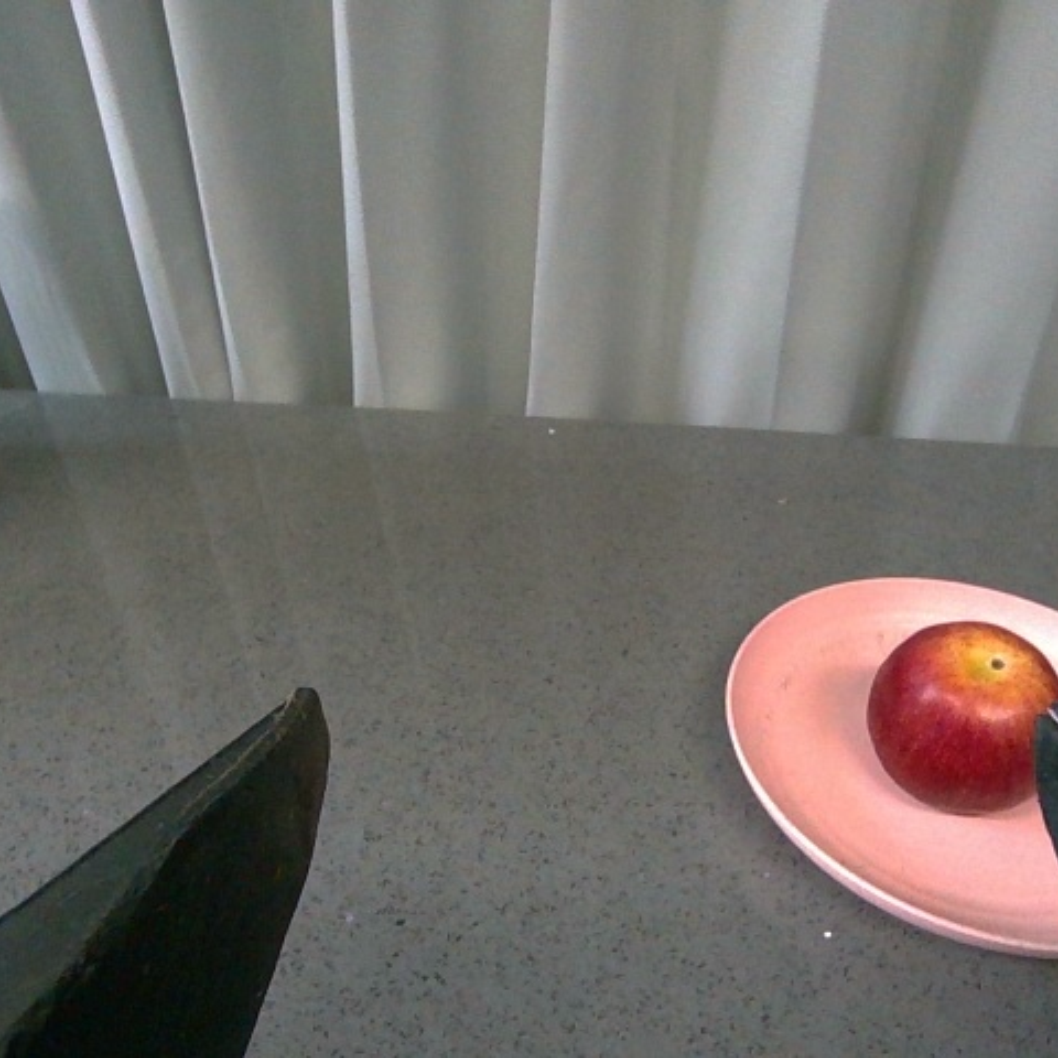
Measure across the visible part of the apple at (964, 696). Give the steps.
True size ~ 8.0 cm
Opposite edges: (931, 806), (987, 625)
Apparent size = sqrt((987 - 931)**2 + (806 - 625)**2) = 189 px
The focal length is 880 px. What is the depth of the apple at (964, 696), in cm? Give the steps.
Distance from the camera = focal length * true size / apparent size = 880 * 8.0 / 189 = 37.2 cm
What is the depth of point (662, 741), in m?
0.43
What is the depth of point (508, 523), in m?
0.61
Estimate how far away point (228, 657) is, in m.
0.48
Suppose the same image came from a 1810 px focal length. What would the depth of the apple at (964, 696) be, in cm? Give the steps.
Distance from the camera = focal length * true size / apparent size = 1810 * 8.0 / 189 = 76.6 cm
